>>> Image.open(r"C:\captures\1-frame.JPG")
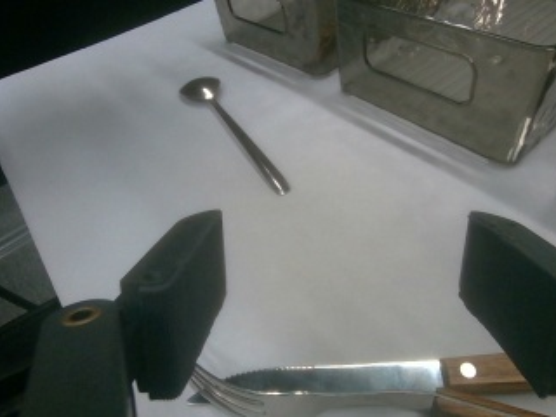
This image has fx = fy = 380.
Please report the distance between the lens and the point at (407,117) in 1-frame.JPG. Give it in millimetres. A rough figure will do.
about 262 mm

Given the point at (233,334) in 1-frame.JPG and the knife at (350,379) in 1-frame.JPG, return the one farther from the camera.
the point at (233,334) in 1-frame.JPG

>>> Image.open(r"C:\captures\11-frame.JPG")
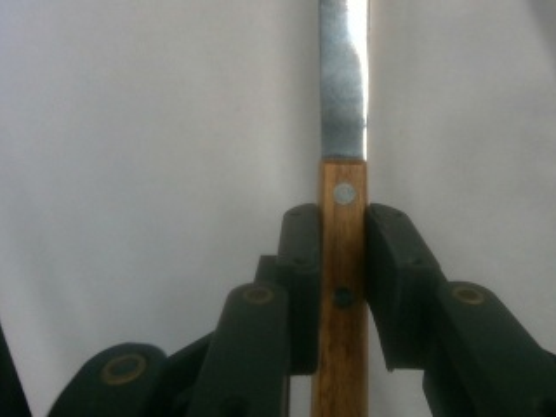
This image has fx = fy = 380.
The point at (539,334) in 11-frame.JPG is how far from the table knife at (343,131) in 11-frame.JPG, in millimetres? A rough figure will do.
about 100 mm

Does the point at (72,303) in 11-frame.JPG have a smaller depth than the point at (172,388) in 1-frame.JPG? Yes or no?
no

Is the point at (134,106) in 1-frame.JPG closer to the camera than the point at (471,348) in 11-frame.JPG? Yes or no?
no

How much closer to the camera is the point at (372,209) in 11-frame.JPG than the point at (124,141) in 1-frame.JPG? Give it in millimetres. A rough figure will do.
223 mm

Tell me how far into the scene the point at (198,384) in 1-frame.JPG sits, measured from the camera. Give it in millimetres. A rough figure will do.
about 168 mm

